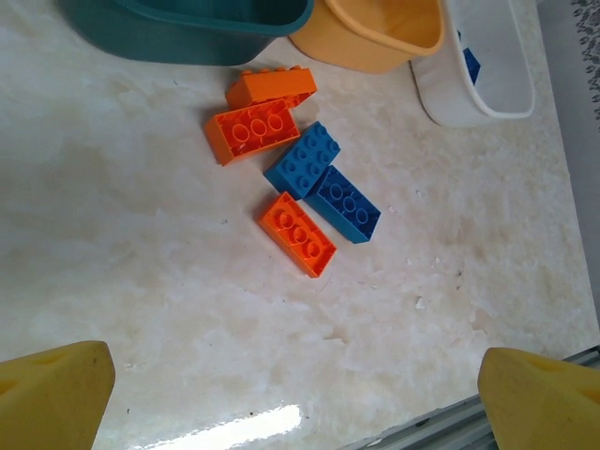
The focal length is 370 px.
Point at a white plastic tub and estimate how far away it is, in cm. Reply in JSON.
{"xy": [501, 94], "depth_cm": 47.7}
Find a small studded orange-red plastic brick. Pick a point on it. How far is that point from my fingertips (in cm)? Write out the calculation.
Where the fingertips would meet: pixel (296, 362), depth ≈ 9.4 cm
Small studded orange-red plastic brick: pixel (284, 220), depth ≈ 28.1 cm
Forward = object depth - fingertip depth = 28.1 - 9.4 = 18.7 cm
Right of the fingertips ≈ -0.8 cm
Down from the fingertips ≈ -4.0 cm
Distance = √(forward² + right² + down²) = √(18.7² + (-0.8)² + (-4.0)²) = 19.1 cm
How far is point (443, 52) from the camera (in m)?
0.377
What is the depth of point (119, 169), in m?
0.227
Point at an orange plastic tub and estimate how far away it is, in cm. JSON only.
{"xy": [371, 37], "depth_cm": 28.7}
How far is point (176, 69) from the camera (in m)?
0.260
